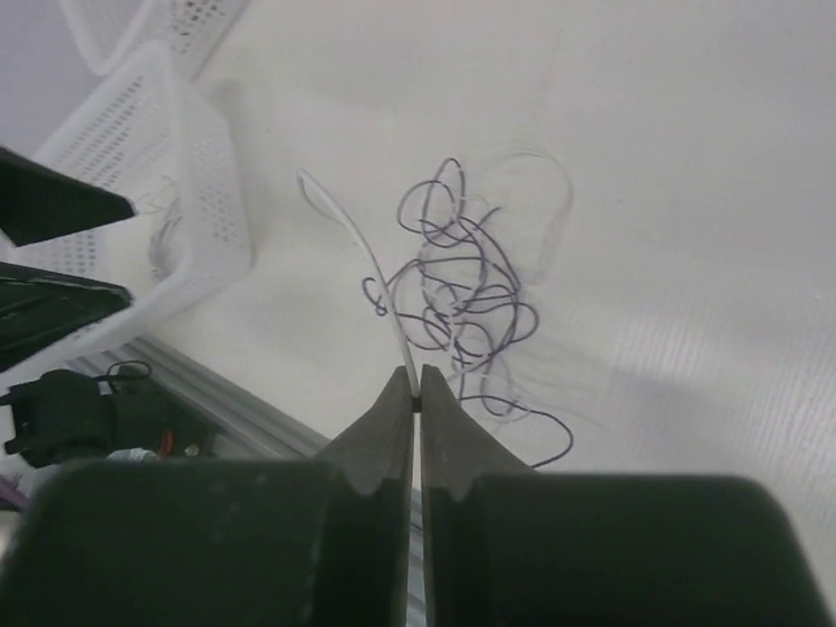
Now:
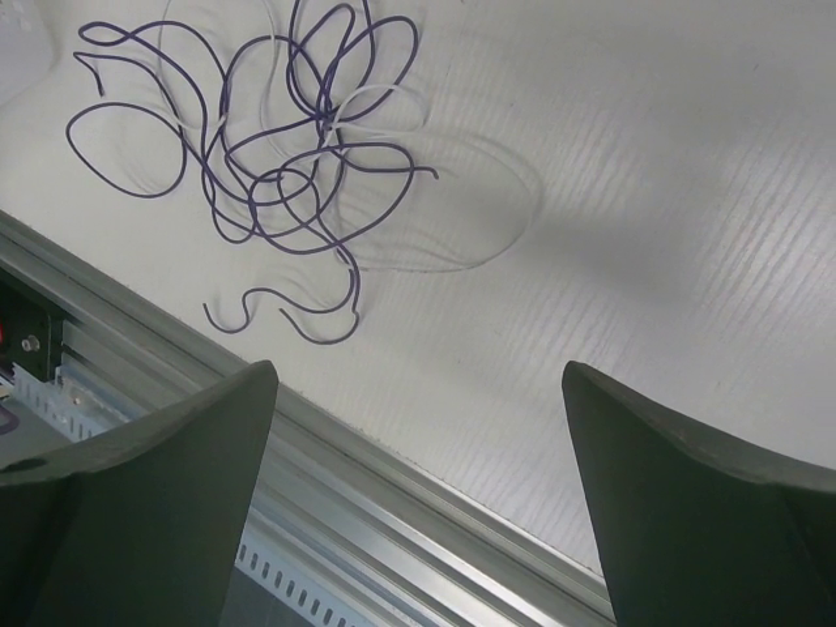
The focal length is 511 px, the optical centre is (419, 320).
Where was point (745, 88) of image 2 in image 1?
[640, 254]
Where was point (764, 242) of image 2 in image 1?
[670, 334]
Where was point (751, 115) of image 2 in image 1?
[647, 267]
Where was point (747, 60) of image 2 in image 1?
[639, 241]
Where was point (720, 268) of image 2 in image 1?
[649, 352]
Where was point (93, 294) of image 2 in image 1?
[243, 411]
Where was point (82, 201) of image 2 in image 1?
[249, 347]
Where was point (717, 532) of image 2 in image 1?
on the gripper
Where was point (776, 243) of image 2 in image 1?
[676, 334]
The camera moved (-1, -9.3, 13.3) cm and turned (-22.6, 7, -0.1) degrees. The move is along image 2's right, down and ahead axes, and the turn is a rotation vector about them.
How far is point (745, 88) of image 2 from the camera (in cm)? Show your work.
In image 1: (640, 254)
Lens distortion: small
Without the rotation = (640, 254) rotated by (22.6, -7, 0.1) degrees = (594, 35)
Parallax in x = 594 − 745 = -151 px
Pixels from centre = 594 − 419 = 175 px
Depth = (focal length × move right − pixels from centre × move ahead) ÷ parallax = (511 × (-1) − 175 × 13.3) ÷ (-151) = (-511 − 2327.5) ÷ (-151) = -2838.5 ÷ (-151) = 18.8 cm
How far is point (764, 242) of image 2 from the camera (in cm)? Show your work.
In image 1: (670, 334)
Lens distortion: small
Without the rotation = (670, 334) rotated by (22.6, -7, 0.1) degrees = (610, 129)
Parallax in x = 610 − 764 = -154 px
Pixels from centre = 610 − 419 = 191 px
Depth = (focal length × move right − pixels from centre × move ahead) ÷ parallax = (511 × (-1) − 191 × 13.3) ÷ (-154) = (-511 − 2540.3) ÷ (-154) = -3051.3 ÷ (-154) = 19.8 cm
